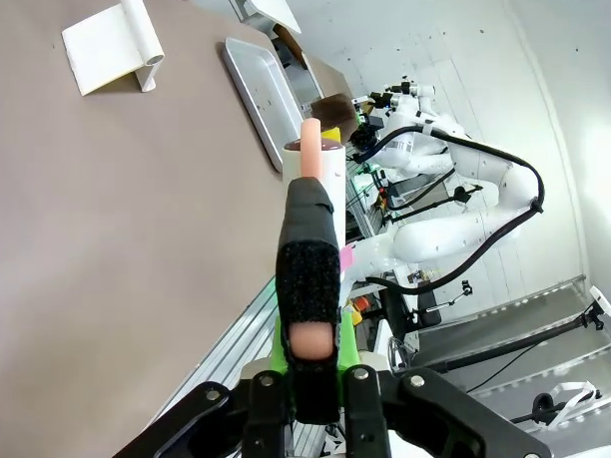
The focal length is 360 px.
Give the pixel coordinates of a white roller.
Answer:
[327,177]

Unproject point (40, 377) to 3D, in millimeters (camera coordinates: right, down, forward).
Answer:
(-225, 122, 227)

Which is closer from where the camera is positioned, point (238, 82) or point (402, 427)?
point (402, 427)

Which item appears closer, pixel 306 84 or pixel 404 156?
pixel 404 156

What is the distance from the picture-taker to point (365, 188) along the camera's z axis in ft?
7.241

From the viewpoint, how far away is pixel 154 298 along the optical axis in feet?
1.254

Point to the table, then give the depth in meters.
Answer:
(108, 206), 0.362 meters

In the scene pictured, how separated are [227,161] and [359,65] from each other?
3.708 metres

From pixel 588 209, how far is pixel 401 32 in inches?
108.00

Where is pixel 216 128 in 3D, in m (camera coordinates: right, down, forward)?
(-0.162, -0.184, 0.626)

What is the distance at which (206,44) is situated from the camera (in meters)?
0.685

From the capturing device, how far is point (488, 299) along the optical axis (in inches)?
165.96

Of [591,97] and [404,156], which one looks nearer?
[404,156]

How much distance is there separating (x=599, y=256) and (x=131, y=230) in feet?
13.363

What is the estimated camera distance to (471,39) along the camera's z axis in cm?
323.6

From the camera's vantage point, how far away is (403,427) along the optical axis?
0.097 metres

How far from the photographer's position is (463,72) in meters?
3.411

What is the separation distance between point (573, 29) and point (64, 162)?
3.254m

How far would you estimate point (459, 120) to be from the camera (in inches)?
142.63
